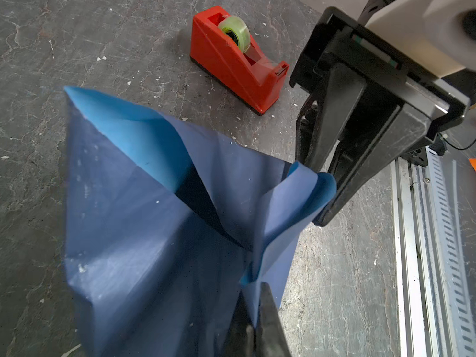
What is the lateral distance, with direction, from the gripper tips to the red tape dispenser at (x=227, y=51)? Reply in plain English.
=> The lateral offset of the red tape dispenser at (x=227, y=51) from the gripper fingertips is 40 mm to the left.
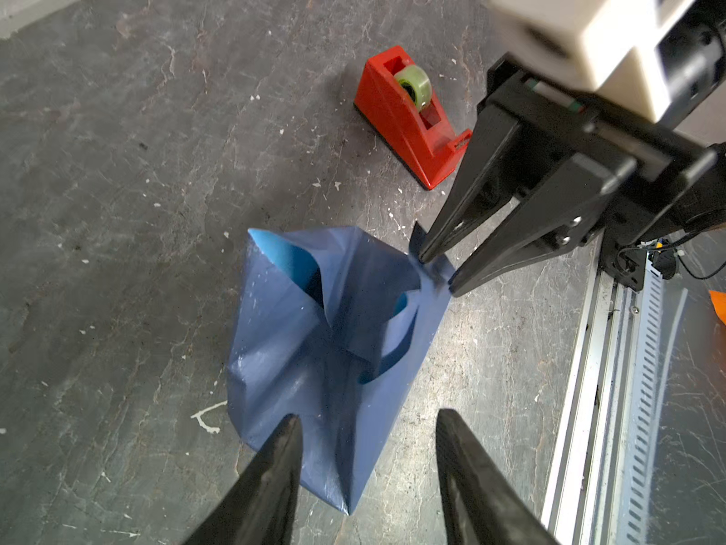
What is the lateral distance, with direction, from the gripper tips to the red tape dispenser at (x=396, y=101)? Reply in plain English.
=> The lateral offset of the red tape dispenser at (x=396, y=101) from the gripper fingertips is 31 mm to the right.
